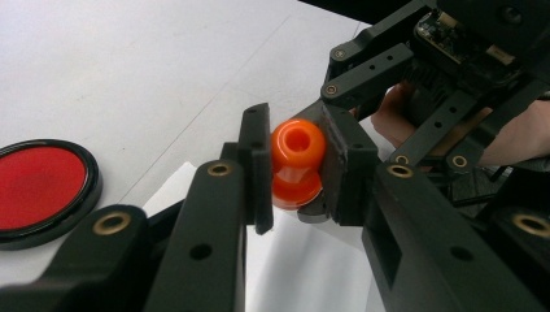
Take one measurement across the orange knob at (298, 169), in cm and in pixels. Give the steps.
Physical span ~ 3.2 cm
Edges: (298, 120), (298, 207)
Span in the image = 207 - 120 = 87 px
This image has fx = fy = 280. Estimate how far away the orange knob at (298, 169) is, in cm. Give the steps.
Depth = focal length * physical span / span in the image = 280 * 3.2 / 87 = 10.3 cm
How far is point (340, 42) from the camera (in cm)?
36.5
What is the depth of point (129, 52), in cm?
27.1
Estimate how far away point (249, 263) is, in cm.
16.8
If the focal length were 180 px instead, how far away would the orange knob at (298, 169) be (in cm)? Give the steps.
Depth = focal length * physical span / span in the image = 180 * 3.2 / 87 = 6.6 cm
